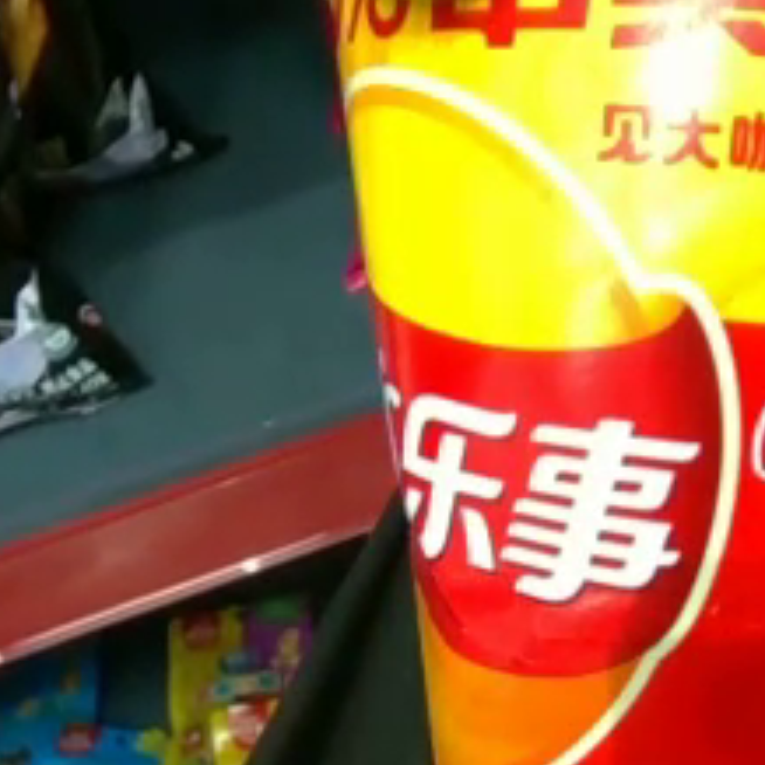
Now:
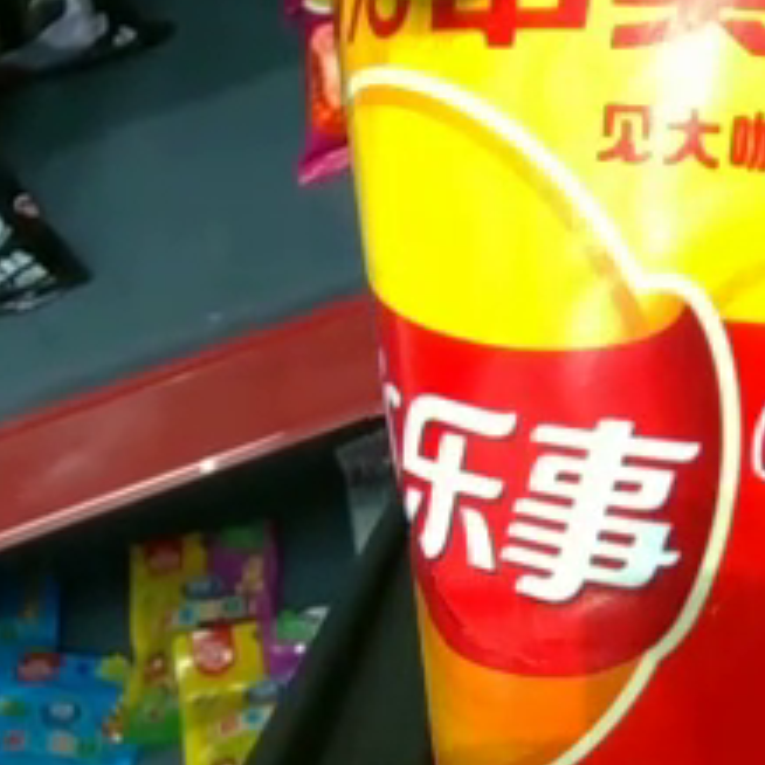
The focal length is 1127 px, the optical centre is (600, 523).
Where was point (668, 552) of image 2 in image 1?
moved
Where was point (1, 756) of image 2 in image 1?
out of view
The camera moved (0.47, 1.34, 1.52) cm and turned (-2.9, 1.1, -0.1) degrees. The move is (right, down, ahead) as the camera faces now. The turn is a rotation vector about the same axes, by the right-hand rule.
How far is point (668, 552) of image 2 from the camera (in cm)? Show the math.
In image 1: it moved, so can't triangulate
Estimated depth ≈ 6.3 cm
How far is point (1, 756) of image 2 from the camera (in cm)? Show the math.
In image 1: out of view, so can't triangulate
Estimated depth ≈ 73.3 cm
